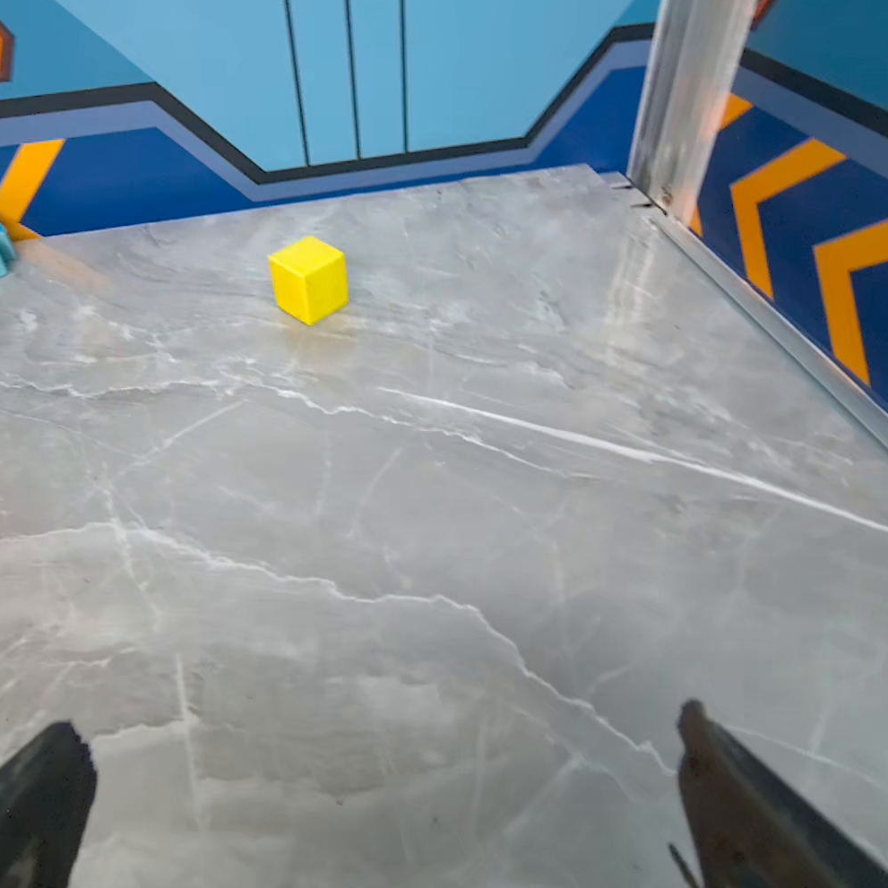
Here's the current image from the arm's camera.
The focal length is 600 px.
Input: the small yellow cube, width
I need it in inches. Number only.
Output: 1.5
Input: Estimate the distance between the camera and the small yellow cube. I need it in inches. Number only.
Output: 12.3
